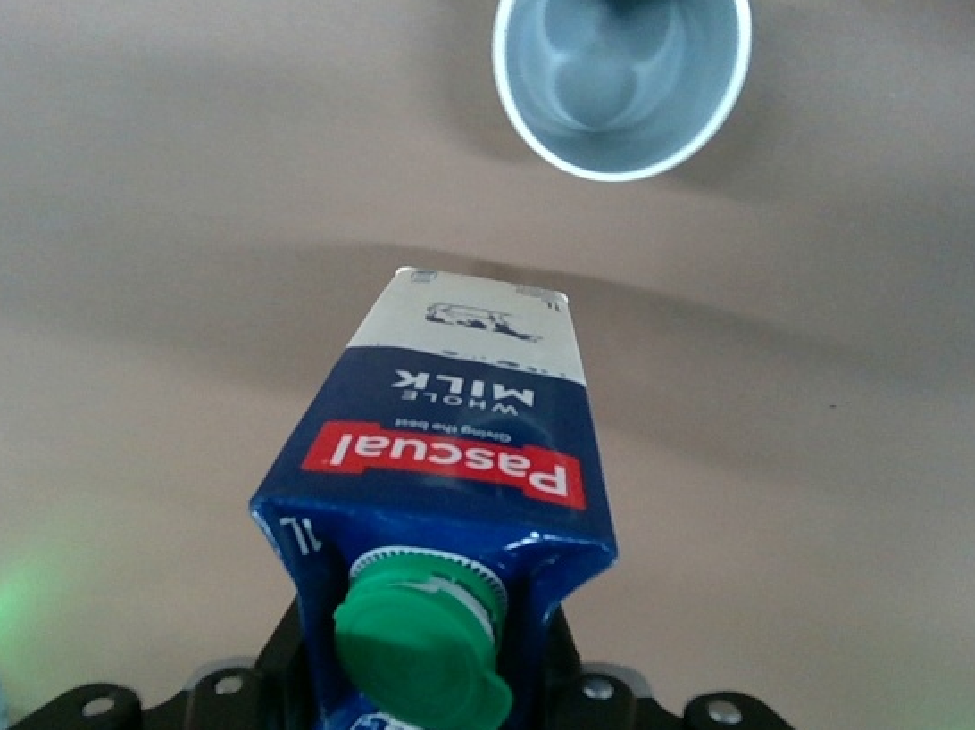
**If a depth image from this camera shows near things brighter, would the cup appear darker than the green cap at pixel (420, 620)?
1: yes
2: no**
1

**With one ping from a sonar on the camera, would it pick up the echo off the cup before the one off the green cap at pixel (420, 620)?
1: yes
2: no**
2

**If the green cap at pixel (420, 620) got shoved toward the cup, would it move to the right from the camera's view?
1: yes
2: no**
1

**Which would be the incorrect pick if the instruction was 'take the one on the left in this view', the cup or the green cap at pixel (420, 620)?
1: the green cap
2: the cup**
2

